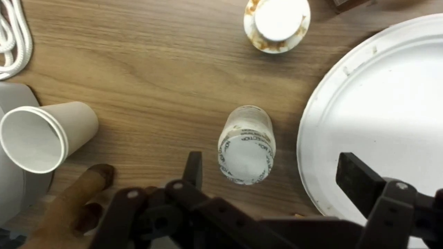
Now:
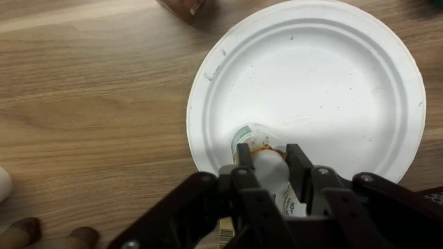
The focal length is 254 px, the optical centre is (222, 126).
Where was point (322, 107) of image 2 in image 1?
out of view
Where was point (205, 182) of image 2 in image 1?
on the gripper
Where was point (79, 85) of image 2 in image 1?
[196, 48]
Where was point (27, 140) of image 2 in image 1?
[125, 89]
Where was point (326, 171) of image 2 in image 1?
on the gripper
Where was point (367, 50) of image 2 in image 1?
out of view
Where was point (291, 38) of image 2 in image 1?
out of view
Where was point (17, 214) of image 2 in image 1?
[94, 157]
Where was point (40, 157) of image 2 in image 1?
[133, 110]
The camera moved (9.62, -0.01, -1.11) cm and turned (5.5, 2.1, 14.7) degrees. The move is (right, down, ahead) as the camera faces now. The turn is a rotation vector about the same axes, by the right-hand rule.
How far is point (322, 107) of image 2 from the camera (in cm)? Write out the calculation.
In image 1: out of view, so can't triangulate
Depth by eye: about 25.2 cm
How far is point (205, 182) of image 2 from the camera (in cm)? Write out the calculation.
In image 1: it moves with the camera, so can't triangulate
Depth by eye: about 11.5 cm
